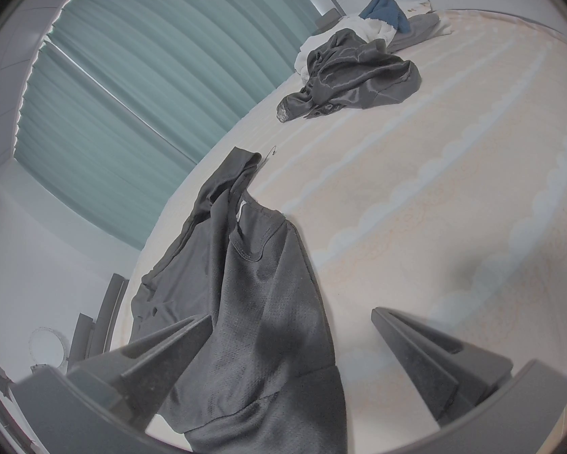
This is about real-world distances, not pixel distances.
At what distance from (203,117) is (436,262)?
68.10 inches

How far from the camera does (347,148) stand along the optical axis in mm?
171

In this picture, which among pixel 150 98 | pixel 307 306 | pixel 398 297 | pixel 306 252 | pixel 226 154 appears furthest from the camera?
pixel 150 98

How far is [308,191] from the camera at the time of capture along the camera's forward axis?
17.4 cm

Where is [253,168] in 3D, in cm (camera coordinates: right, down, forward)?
(-5.1, -9.9, 28.4)

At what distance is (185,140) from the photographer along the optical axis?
1381mm

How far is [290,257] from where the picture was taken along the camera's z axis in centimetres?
13.1

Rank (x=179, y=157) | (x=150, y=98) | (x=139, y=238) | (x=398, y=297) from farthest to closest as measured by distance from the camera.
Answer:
(x=139, y=238) > (x=179, y=157) > (x=150, y=98) > (x=398, y=297)

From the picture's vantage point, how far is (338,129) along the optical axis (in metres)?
0.203

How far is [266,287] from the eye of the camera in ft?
0.453

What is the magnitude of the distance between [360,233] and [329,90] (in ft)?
0.805

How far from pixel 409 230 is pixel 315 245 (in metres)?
0.068

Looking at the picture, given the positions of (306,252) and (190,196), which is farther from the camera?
(190,196)

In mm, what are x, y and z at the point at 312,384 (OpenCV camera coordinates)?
(15, 84, 73)

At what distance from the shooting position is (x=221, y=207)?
0.795 ft

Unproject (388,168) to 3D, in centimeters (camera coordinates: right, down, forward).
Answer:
(8.5, -4.8, 12.5)

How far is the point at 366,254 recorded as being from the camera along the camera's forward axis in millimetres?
104

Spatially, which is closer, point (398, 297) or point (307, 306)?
point (398, 297)

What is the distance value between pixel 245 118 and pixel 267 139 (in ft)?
2.563

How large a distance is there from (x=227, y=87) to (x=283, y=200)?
1.540 m

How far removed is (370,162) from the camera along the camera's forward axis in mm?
141

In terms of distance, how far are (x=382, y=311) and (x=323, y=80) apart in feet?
1.046

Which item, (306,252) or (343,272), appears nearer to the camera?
(343,272)
